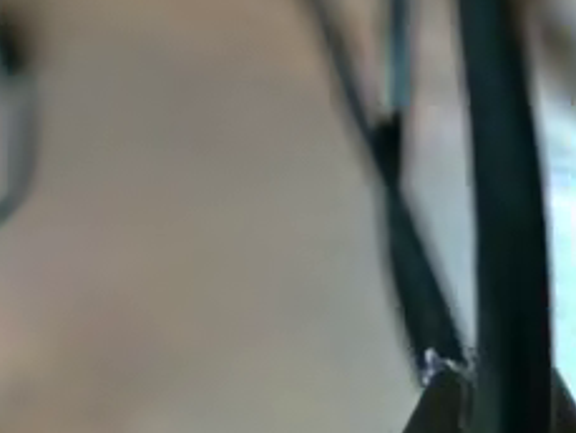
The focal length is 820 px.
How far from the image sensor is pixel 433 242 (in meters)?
0.183

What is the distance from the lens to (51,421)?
16.03 inches

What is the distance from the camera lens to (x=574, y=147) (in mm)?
147

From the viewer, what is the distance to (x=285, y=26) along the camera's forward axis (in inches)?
7.60

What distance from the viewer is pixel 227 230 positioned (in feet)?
0.800

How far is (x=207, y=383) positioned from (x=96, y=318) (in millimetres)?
63

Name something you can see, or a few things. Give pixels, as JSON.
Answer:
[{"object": "black cable", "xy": [496, 157]}]

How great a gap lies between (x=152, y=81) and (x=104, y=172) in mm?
51

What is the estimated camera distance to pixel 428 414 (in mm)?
83

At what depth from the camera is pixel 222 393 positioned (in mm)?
284

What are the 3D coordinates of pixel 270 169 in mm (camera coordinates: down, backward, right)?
(-12, -218, -3)

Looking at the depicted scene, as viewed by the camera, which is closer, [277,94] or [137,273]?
[277,94]

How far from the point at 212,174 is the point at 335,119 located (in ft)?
0.185

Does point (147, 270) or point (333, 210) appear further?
point (147, 270)

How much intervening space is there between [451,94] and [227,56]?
0.072m

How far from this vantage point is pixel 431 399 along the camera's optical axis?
8.7 cm

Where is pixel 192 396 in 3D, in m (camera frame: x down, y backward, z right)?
(0.061, -0.299, -0.030)
